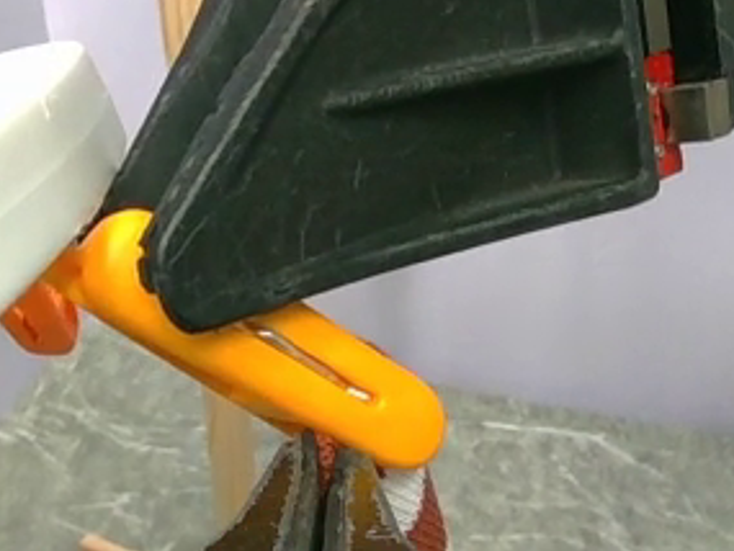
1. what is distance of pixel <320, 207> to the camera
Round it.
~14 centimeters.
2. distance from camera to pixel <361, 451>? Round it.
~15 centimeters.
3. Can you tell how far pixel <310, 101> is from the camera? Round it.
~14 centimeters.
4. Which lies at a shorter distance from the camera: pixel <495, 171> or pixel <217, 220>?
Pixel <217, 220>.
